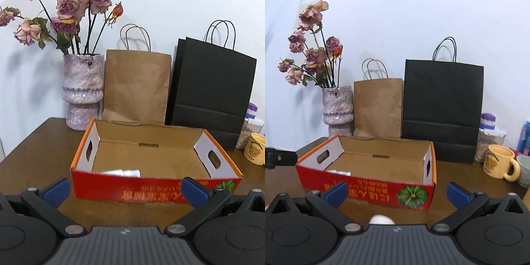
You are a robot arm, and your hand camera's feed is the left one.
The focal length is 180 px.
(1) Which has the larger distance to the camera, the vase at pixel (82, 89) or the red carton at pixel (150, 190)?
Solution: The vase
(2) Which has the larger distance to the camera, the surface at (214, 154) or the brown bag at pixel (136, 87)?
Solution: The brown bag at pixel (136, 87)
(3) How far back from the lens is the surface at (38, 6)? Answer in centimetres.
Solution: About 46 cm
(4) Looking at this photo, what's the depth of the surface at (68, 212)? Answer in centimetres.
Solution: About 27 cm
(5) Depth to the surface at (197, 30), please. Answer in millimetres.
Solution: About 493 mm
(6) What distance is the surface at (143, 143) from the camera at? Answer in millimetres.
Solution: About 510 mm
